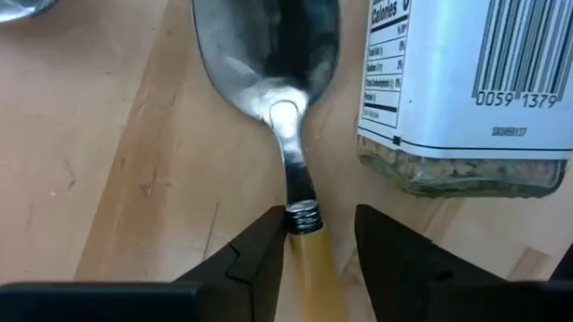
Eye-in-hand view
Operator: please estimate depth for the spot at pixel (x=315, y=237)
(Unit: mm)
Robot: About 97mm
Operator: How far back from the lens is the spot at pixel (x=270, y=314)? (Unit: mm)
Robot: About 80mm
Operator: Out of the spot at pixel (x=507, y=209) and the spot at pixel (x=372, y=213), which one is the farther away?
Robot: The spot at pixel (x=507, y=209)
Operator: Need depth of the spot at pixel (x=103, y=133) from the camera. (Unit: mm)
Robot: About 92mm
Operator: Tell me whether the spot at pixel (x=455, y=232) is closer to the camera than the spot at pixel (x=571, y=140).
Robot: No
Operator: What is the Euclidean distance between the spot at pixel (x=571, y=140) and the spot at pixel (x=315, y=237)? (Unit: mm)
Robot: About 69mm
